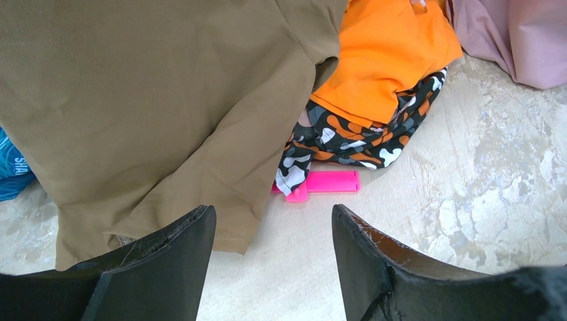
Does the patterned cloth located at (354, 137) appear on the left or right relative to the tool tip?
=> Right for the patterned cloth located at (354, 137).
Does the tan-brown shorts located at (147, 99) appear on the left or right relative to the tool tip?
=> Left for the tan-brown shorts located at (147, 99).
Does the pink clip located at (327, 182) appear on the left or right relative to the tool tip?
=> Right for the pink clip located at (327, 182).
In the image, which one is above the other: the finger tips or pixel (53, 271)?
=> In the image, the finger tips are above pixel (53, 271).
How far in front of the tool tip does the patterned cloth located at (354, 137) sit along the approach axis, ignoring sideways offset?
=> The patterned cloth located at (354, 137): 17.2 centimetres.
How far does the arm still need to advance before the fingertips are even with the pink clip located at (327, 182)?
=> About 13.2 centimetres along the axis.
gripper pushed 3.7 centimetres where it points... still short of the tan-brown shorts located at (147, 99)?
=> Yes.
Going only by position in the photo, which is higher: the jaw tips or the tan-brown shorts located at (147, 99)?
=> The tan-brown shorts located at (147, 99) is higher in the photo.
